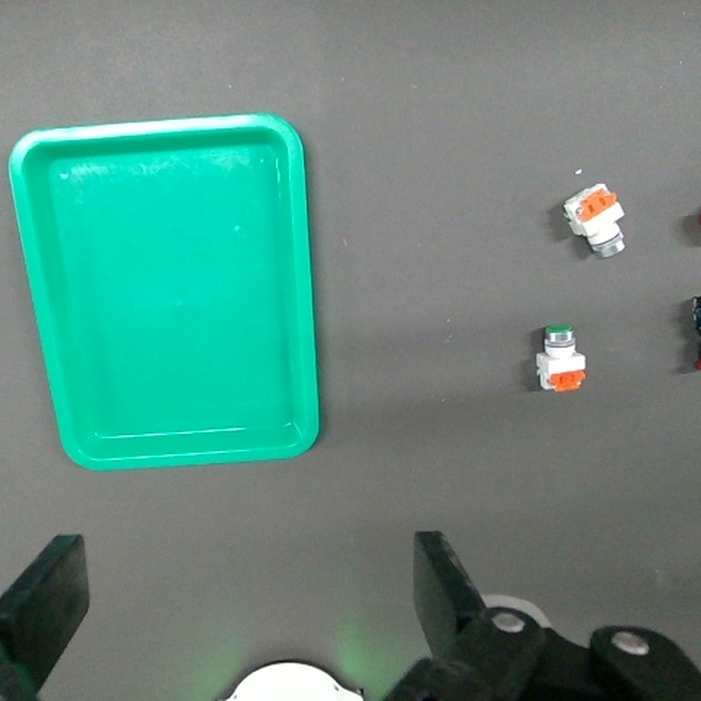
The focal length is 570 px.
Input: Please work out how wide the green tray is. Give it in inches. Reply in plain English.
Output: The span of the green tray from edge to edge is 10.3 inches.
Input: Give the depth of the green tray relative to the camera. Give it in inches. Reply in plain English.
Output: The camera sees the green tray at a depth of 21.4 inches.
